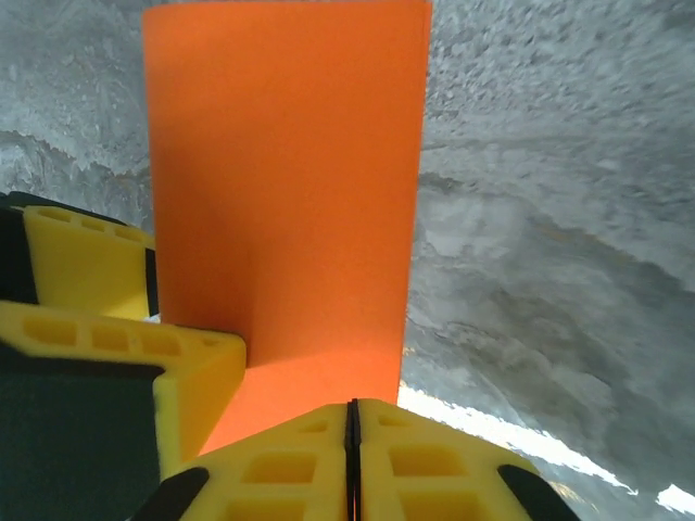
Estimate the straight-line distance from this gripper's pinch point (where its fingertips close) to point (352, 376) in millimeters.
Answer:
28

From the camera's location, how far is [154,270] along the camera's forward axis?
0.17m

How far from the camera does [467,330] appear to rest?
105 mm

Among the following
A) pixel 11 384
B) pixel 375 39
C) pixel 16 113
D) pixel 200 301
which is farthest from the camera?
pixel 16 113

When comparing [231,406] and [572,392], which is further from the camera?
[231,406]

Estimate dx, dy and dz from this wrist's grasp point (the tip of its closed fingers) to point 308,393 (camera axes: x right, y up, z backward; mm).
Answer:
(-13, -5, -35)

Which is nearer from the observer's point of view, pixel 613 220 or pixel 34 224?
pixel 613 220

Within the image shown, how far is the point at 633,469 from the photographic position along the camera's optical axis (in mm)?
87

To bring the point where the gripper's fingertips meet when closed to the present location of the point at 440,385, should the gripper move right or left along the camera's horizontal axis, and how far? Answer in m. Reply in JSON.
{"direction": "right", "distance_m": 0.023}

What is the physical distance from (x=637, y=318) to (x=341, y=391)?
77 mm

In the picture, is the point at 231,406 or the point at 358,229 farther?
the point at 231,406

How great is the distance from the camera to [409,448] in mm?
70

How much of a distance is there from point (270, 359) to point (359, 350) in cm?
2.9

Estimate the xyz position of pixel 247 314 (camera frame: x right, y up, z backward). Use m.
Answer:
(-0.030, -0.016, -0.125)

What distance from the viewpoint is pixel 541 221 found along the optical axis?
91mm

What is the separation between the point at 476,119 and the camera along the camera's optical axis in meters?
0.10

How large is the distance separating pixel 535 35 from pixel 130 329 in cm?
11.4

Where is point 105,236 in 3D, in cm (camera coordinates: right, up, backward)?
(-8.8, 0.9, -15.2)

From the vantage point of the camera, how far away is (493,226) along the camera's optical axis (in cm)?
9.8

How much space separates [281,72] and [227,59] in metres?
0.01

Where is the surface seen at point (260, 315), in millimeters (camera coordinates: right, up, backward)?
(-26, -16, -124)

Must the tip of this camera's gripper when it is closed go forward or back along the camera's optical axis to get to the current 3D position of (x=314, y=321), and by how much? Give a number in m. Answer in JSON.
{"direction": "forward", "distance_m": 0.025}

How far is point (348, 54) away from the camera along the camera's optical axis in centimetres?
10.1

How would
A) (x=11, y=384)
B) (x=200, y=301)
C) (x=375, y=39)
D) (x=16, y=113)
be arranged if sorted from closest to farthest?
(x=11, y=384), (x=375, y=39), (x=200, y=301), (x=16, y=113)

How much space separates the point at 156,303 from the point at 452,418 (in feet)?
0.40

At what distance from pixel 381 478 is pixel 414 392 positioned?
0.193ft

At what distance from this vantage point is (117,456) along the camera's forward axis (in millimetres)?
92
